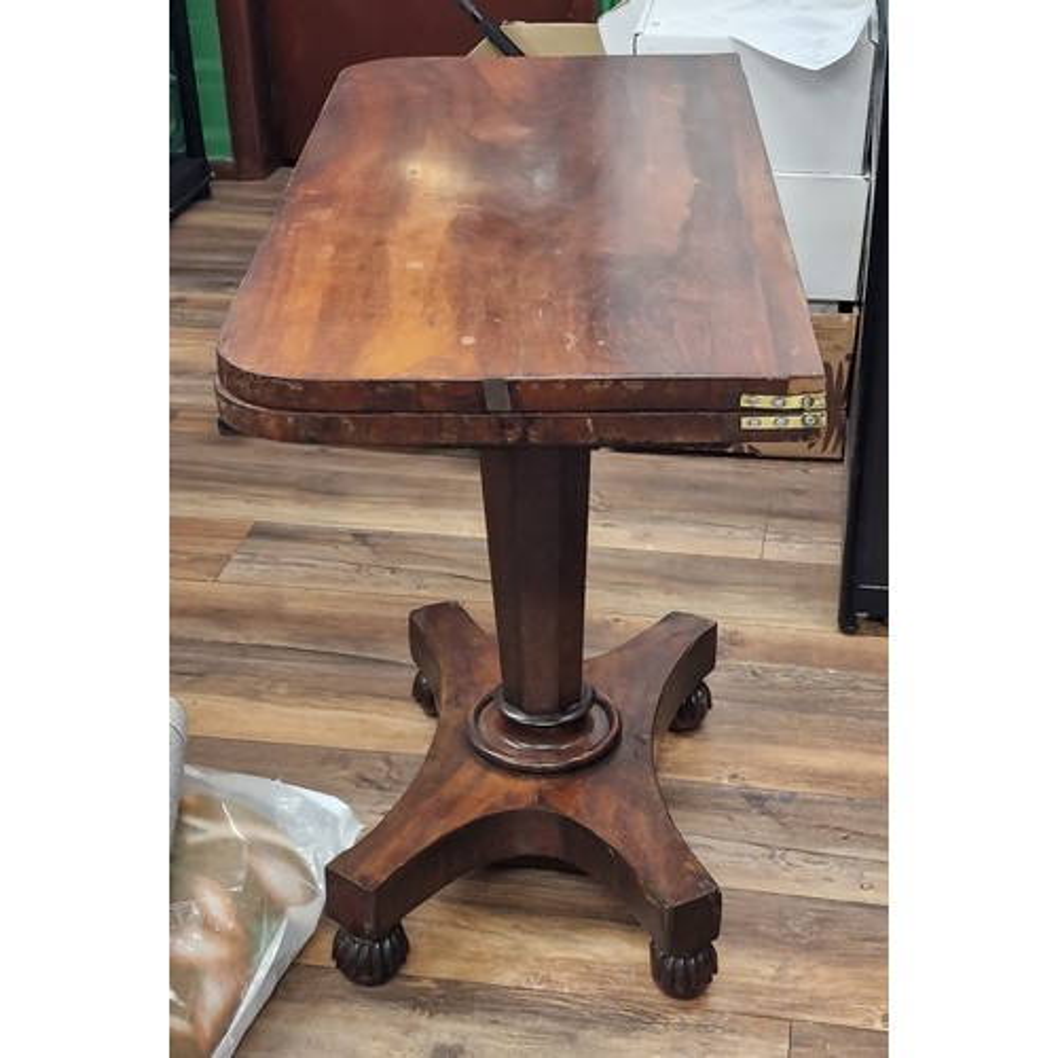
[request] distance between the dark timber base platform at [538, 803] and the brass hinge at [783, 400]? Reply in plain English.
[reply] As the crow flies, the dark timber base platform at [538, 803] to the brass hinge at [783, 400] is 2 ft.
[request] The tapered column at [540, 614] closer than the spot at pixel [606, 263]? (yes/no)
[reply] no
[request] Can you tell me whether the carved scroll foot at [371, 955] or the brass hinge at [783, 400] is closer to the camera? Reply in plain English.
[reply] Between the carved scroll foot at [371, 955] and the brass hinge at [783, 400], the one closer to the camera is the brass hinge.
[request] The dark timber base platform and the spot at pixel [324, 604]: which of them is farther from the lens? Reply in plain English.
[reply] Of the two, the dark timber base platform and the spot at pixel [324, 604], the farther is the spot at pixel [324, 604].
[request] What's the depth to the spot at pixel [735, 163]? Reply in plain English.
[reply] By my estimate, the spot at pixel [735, 163] is 8 ft from the camera.
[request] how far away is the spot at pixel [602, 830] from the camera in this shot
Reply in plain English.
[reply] Along the camera's viewing axis, the spot at pixel [602, 830] is 8 ft out.
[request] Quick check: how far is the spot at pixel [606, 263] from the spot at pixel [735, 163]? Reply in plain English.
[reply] A straight line from the spot at pixel [606, 263] to the spot at pixel [735, 163] would be 1 ft long.
